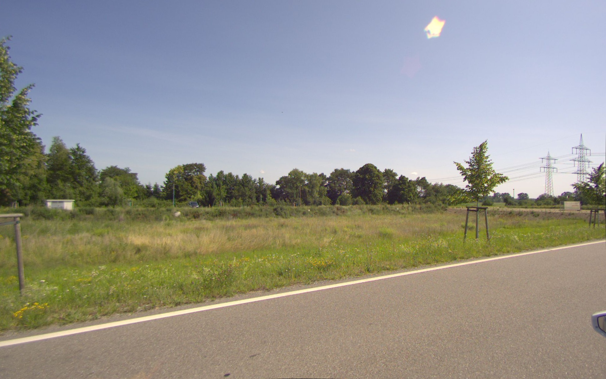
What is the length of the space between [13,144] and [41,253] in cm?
1616

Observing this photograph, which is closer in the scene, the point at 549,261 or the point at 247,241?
the point at 549,261

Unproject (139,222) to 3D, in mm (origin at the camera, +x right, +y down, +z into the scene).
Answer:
(-19636, 3488, 36719)

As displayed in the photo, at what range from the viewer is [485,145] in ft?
40.2

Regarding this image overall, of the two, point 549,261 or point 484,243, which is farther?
point 484,243

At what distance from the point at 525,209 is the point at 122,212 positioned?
2872 inches

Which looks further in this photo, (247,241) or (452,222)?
(452,222)

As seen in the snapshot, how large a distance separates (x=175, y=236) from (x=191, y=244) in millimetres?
2751

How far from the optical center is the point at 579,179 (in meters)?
19.3

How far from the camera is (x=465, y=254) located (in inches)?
308

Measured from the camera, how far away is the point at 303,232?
93.4ft

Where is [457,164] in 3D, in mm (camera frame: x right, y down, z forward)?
(6259, -1094, 12815)

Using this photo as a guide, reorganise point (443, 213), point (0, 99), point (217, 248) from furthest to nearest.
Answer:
point (443, 213) > point (217, 248) > point (0, 99)

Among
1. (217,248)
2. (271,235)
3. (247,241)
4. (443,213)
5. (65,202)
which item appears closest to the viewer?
(217,248)

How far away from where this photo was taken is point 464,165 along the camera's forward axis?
12.7 m

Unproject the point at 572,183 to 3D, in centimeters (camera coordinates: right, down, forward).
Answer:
(1660, -46, 1932)

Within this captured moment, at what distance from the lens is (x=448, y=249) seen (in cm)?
784

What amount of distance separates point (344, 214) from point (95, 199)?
161ft

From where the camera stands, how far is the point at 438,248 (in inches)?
336

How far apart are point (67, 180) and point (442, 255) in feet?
250

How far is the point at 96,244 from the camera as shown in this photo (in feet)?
60.5

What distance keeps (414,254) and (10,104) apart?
28.2 ft

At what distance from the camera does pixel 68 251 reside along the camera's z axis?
55.9 feet
